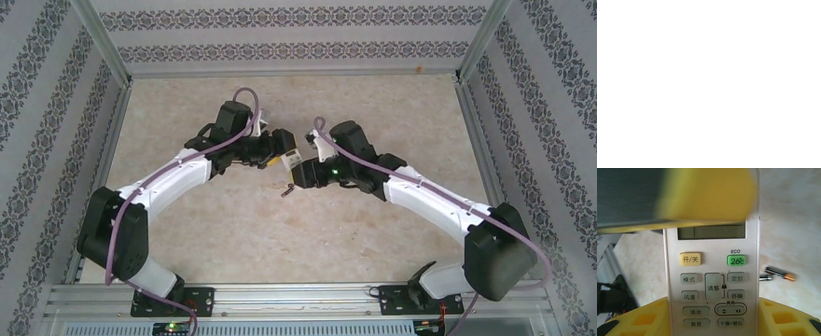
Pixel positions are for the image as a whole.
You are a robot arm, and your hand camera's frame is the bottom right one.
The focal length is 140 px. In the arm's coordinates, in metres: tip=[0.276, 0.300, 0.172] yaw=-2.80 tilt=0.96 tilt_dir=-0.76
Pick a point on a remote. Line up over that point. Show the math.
Remote: pixel (712, 273)
Where the gripper would land: (709, 305)
Offset right in the picture ≈ 0.015 m
Offset up in the picture ≈ 0.016 m
Picture right, in the arm's axes = (cos(yaw), sin(yaw)) = (cos(-2.80), sin(-2.80)) = (-0.942, -0.335)
Picture up, in the arm's axes = (-sin(yaw), cos(yaw)) = (0.335, -0.942)
Move = offset right × picture right + offset up × picture up = 0.015 × (-0.942, -0.335) + 0.016 × (0.335, -0.942) = (-0.009, -0.020) m
Goal = tip + move = (0.276, 0.300) + (-0.009, -0.020) = (0.267, 0.280) m
Length of the move = √((-0.009)² + (-0.020)²) = 0.022 m
Already lined up (within 0.02 m)? 0.022 ≥ 0.02, so no
